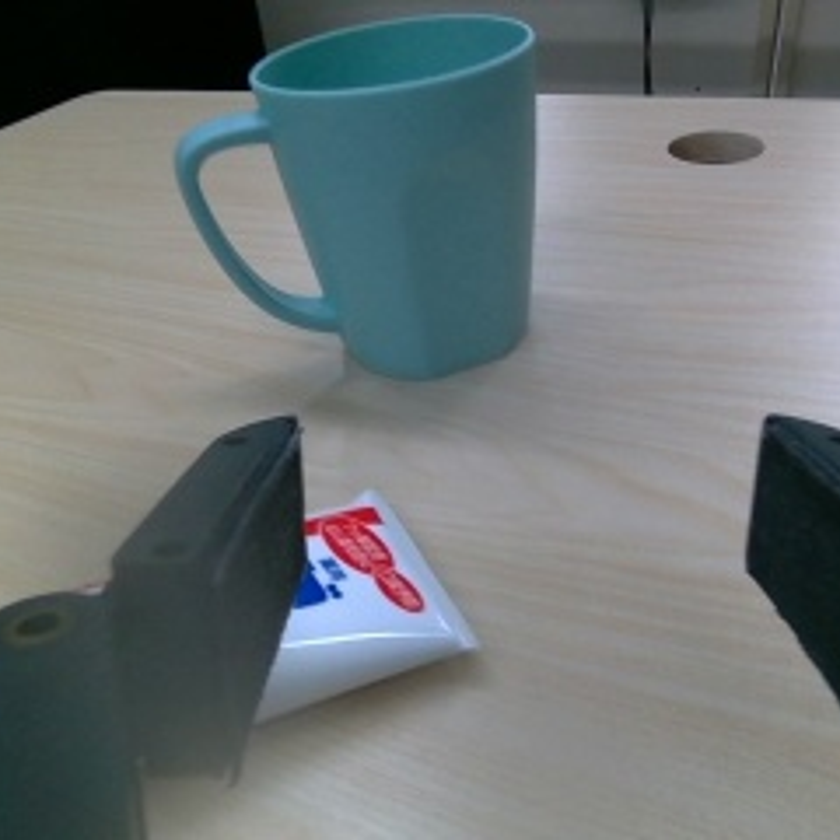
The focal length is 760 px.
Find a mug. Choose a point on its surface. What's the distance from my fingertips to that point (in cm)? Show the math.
Where the fingertips would meet: at (520, 463), depth ≈ 11.2 cm
Mug: at (393, 117), depth ≈ 20.3 cm
Ahead = object depth − fingertip depth = 20.3 − 11.2 = 9.1 cm
Right of the fingertips ≈ -2.7 cm
Down from the fingertips ≈ -8.7 cm
Total distance = √(ahead² + right² + down²) = √(9.1² + (-2.7)² + (-8.7)²) = 12.9 cm
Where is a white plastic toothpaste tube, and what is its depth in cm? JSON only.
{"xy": [376, 621], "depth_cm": 17.0}
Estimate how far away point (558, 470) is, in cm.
22.5
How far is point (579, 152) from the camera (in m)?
0.423
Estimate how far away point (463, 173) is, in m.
0.219
